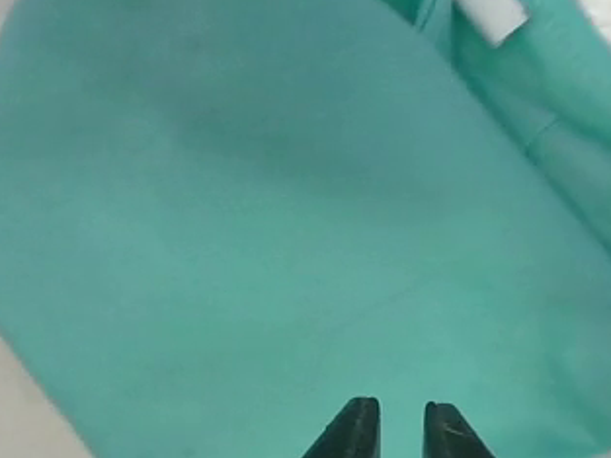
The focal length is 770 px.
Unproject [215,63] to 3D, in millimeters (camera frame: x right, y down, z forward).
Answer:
(-26, -50, 247)

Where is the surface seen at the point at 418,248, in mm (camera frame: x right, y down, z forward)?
(35, 6, 234)

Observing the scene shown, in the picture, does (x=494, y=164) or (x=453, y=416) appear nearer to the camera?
(x=453, y=416)

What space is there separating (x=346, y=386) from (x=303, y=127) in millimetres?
85

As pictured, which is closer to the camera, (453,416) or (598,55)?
(453,416)

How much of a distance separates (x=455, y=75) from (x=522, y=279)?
0.206 ft

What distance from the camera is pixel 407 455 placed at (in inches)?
9.66

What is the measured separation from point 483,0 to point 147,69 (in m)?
0.105

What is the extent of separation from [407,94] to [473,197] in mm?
36

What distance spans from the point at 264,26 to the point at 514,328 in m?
0.117

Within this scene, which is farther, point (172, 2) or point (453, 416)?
point (172, 2)

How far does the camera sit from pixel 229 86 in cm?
24.7

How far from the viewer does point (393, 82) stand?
23.0 centimetres

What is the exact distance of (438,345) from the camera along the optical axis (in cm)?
23.6

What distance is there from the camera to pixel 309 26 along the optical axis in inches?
9.27

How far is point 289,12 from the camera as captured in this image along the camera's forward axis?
9.32 inches

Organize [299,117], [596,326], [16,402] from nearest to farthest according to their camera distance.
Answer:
[596,326] < [299,117] < [16,402]

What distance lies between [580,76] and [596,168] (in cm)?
2.7

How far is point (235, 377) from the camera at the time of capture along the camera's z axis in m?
0.269

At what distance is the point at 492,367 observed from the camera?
9.01 inches

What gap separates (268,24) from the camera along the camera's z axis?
239 mm

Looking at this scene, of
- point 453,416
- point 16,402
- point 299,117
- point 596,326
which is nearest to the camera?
point 453,416

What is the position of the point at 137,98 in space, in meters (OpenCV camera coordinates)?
(-0.052, -0.040, 0.258)
